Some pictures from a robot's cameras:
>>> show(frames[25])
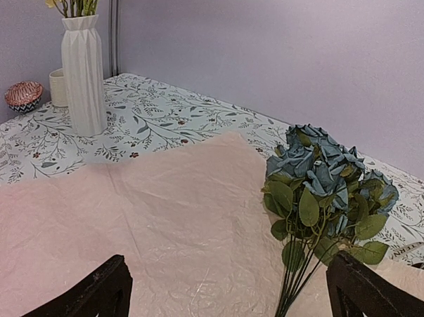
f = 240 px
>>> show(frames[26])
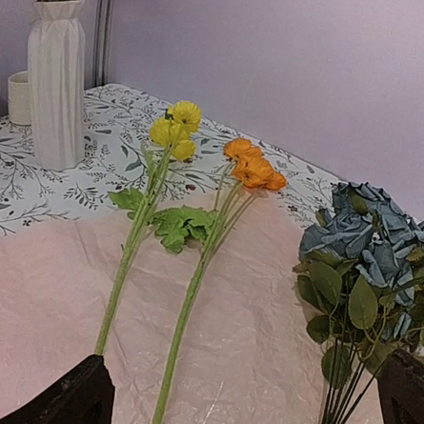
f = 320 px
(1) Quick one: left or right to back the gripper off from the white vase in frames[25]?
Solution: right
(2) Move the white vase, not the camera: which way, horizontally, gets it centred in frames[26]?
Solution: right
